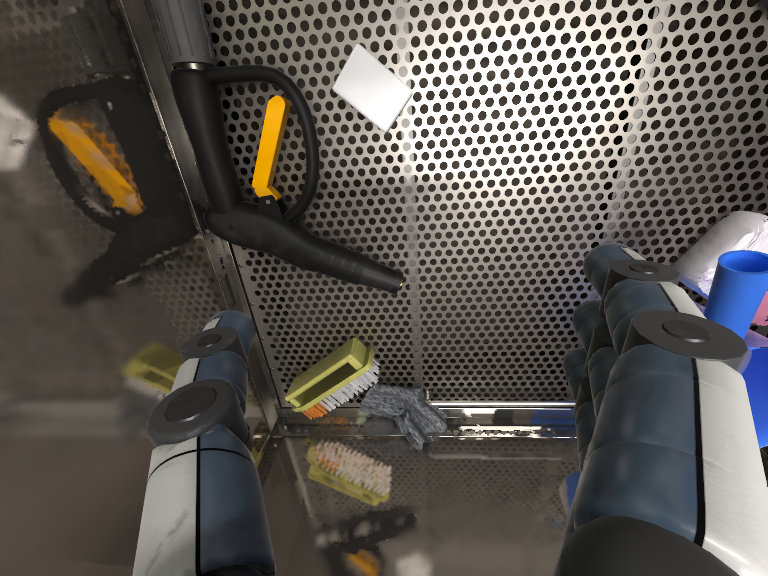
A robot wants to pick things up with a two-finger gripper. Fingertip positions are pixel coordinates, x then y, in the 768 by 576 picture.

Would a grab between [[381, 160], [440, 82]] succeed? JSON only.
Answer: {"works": false, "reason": "slips"}

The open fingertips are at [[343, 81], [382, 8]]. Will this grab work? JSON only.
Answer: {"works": false, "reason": "finger_hits_object"}

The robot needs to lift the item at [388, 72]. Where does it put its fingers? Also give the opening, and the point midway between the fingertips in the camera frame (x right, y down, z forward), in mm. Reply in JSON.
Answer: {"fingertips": [[355, 122], [394, 57]], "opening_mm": 66, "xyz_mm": [-9, -190, 309]}

